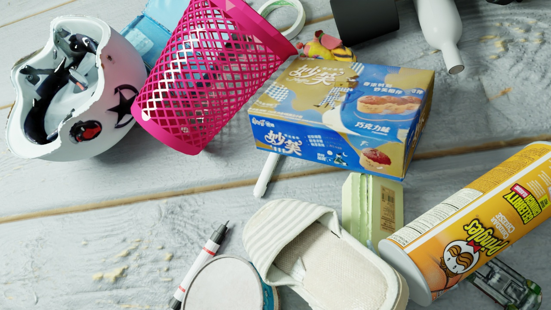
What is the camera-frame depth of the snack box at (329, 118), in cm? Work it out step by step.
Opposite edges: (253, 103), (419, 139)
Physical span across the line of sight ≈ 22.9 cm
Apparent span = √((419 − 253)² + (139 − 103)²) = 170 px
Focal length ≈ 390 px
Distance from the camera = focal length × physical span ÷ apparent span = 390 × 22.9 ÷ 170 = 52.5 cm
